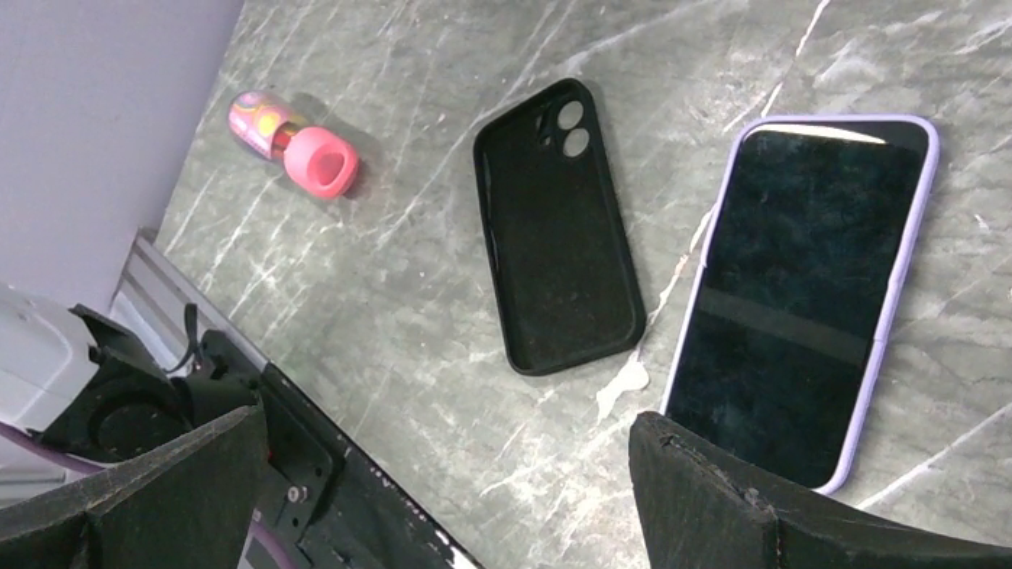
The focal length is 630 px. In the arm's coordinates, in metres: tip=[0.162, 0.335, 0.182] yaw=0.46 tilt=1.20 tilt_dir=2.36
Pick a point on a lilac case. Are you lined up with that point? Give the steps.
Lilac case: pixel (876, 361)
Spot straight below the gripper: (701, 448)
Error right in the picture ≈ 0.071 m
Error up in the picture ≈ 0.030 m
Picture right, in the arm's axes = (cos(yaw), sin(yaw)) = (cos(0.46), sin(0.46)) = (0.896, 0.444)
Picture up, in the arm's axes = (-sin(yaw), cos(yaw)) = (-0.444, 0.896)
Move = error right × picture right + error up × picture up = 0.071 × (0.896, 0.444) + 0.030 × (-0.444, 0.896) = (0.050, 0.058) m
New position = tip + move = (0.162, 0.335) + (0.050, 0.058) = (0.212, 0.393) m
Length of the move = √(0.050² + 0.058²) = 0.077 m
Lined up (within 0.02 m)? 0.077 ≥ 0.02, so no
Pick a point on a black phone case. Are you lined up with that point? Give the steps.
Black phone case: pixel (574, 317)
Spot straight below the gripper: (701, 448)
Error right in the picture ≈ -0.058 m
Error up in the picture ≈ 0.068 m
Picture right, in the arm's axes = (cos(yaw), sin(yaw)) = (cos(0.46), sin(0.46)) = (0.896, 0.444)
Picture up, in the arm's axes = (-sin(yaw), cos(yaw)) = (-0.444, 0.896)
Move = error right × picture right + error up × picture up = -0.058 × (0.896, 0.444) + 0.068 × (-0.444, 0.896) = (-0.082, 0.035) m
New position = tip + move = (0.162, 0.335) + (-0.082, 0.035) = (0.080, 0.370) m
Length of the move = √((-0.082)² + 0.035²) = 0.089 m
Lined up (within 0.02 m)? 0.089 ≥ 0.02, so no
